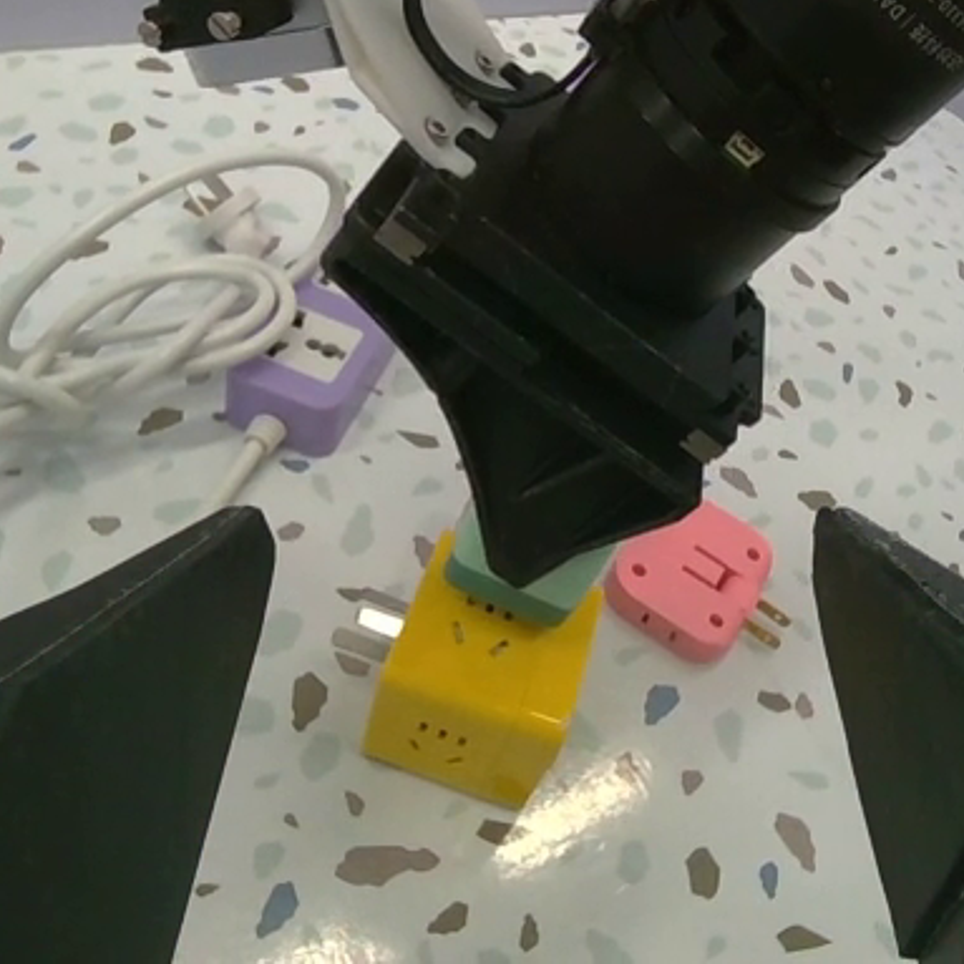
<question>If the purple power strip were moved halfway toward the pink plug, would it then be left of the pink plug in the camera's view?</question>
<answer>Yes</answer>
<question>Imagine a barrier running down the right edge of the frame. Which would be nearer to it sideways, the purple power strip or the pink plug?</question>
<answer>The pink plug</answer>
